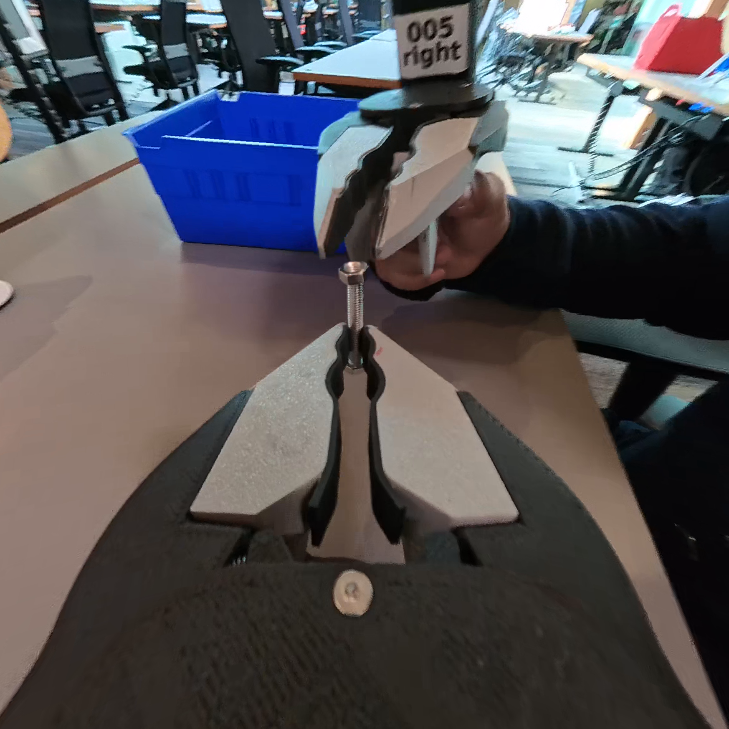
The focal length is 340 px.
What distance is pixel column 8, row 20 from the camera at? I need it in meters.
about 0.584 m
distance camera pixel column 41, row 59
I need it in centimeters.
about 200.3 cm
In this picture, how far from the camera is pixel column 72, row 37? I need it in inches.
about 78.6 in
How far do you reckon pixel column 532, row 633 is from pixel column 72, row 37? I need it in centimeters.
about 338.5 cm
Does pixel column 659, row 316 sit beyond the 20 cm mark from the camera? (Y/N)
Y
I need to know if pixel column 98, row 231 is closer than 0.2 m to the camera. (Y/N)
N
